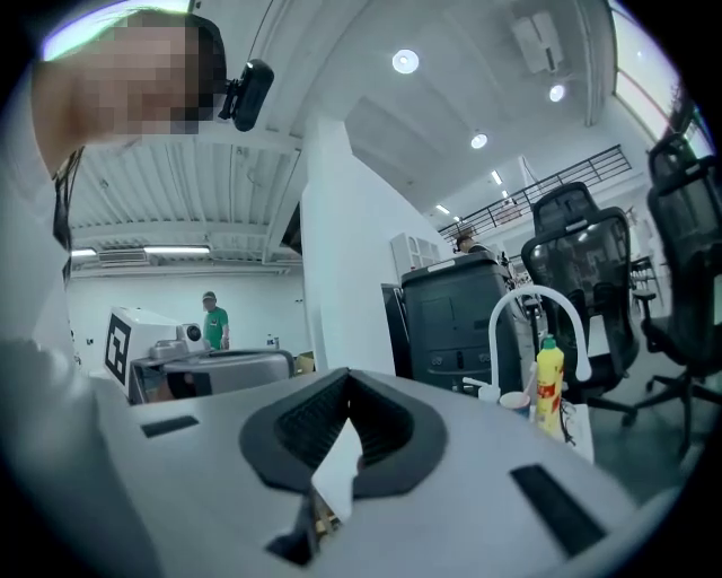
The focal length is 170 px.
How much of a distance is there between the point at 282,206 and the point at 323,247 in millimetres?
1685

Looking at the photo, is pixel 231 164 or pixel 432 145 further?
pixel 432 145

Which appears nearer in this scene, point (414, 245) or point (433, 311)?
point (433, 311)

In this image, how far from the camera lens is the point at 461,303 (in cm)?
71.6

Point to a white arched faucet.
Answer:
(538, 290)

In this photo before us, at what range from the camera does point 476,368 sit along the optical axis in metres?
0.643

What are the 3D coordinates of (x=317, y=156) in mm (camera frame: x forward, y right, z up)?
(864, -231, 800)

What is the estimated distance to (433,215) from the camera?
5.911m

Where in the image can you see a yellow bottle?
(549,384)

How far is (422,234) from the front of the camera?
2.883 metres

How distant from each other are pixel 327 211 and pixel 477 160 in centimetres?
590.8

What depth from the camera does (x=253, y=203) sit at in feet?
6.853

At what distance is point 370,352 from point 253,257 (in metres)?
3.786

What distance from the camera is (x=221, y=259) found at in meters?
3.162

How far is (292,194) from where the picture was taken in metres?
1.828

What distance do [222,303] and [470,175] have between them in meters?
7.603

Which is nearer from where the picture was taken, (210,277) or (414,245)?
(414,245)

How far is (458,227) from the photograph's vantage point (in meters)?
5.173

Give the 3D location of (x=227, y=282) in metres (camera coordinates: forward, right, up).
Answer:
(3.140, -2.745, 0.134)
